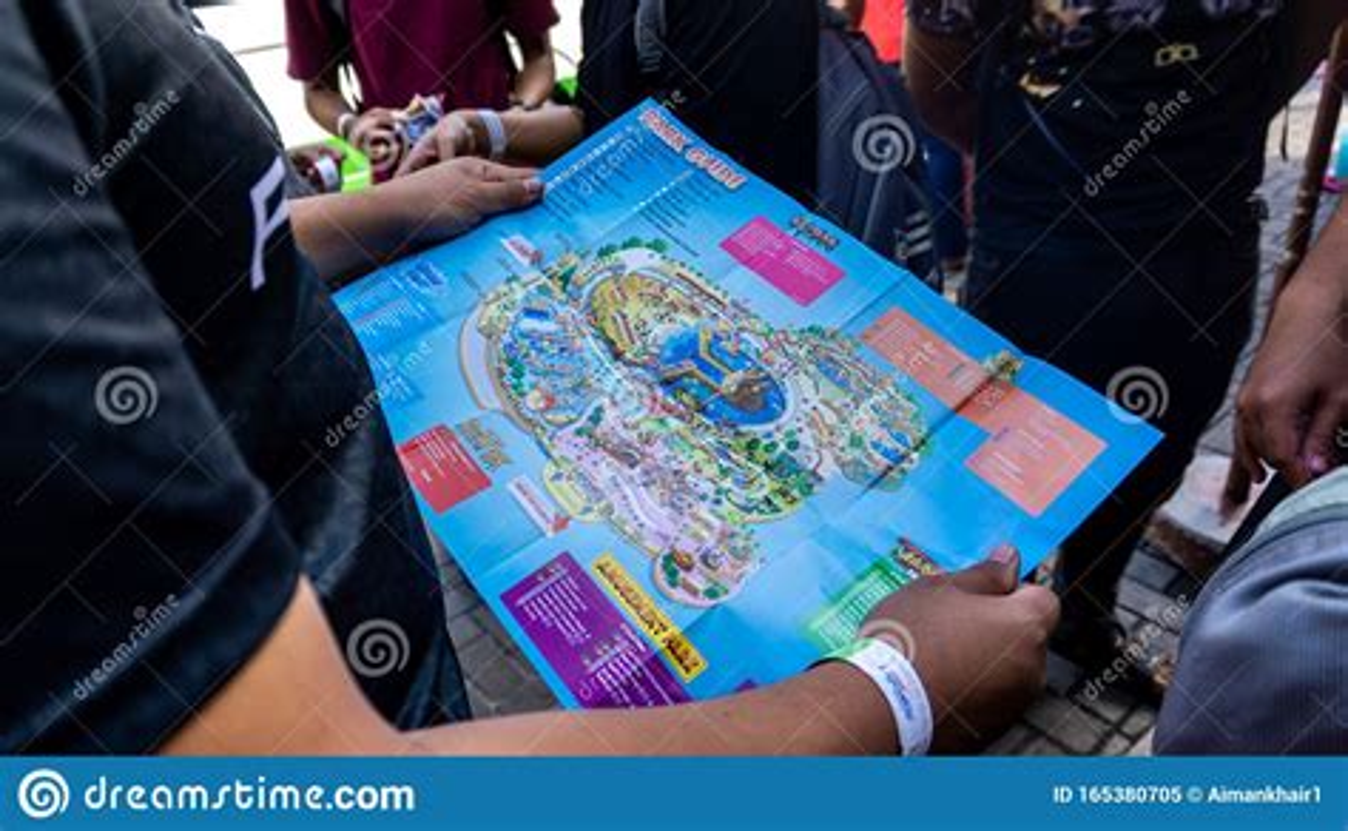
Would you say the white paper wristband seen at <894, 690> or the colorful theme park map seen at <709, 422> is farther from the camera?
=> the colorful theme park map
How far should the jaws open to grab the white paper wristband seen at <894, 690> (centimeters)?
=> around 2.1 cm
